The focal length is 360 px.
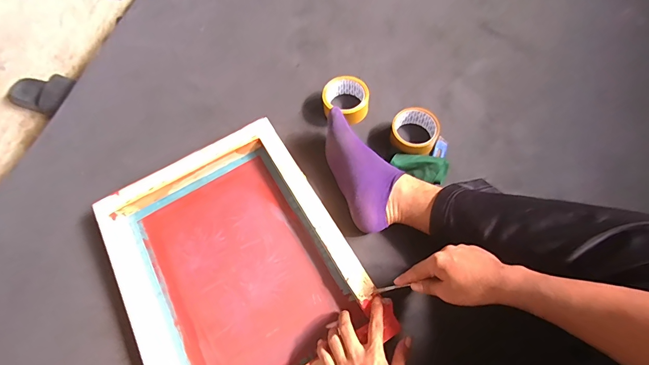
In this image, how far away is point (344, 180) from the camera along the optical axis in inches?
25.63

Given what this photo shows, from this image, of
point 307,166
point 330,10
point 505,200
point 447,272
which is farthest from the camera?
point 330,10

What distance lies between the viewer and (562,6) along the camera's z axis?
1063 mm

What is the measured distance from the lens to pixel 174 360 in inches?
22.66

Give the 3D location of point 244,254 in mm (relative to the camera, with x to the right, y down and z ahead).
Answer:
(-147, 132, 655)

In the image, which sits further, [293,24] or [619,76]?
[619,76]

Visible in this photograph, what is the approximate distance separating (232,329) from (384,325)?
25.8 centimetres

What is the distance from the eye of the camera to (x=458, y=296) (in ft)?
1.543

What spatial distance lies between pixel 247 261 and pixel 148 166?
31.1cm

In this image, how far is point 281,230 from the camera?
0.661m

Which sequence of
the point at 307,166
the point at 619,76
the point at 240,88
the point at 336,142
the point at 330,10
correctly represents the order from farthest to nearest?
the point at 619,76, the point at 330,10, the point at 240,88, the point at 307,166, the point at 336,142

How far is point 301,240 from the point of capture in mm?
654

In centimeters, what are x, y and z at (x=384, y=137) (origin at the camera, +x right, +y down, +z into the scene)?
(11.9, -8.9, 70.4)

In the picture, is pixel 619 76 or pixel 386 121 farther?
pixel 619 76

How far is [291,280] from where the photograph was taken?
629mm

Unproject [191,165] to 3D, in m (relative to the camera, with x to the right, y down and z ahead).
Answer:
(-0.261, -0.034, 0.699)

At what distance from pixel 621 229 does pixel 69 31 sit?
1.406m

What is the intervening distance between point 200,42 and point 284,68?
221 mm

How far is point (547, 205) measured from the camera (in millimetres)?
505

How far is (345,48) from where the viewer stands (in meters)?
0.828

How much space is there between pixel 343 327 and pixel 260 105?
48.0cm

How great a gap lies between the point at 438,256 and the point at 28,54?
1272 millimetres

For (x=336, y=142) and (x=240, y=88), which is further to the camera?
(x=240, y=88)
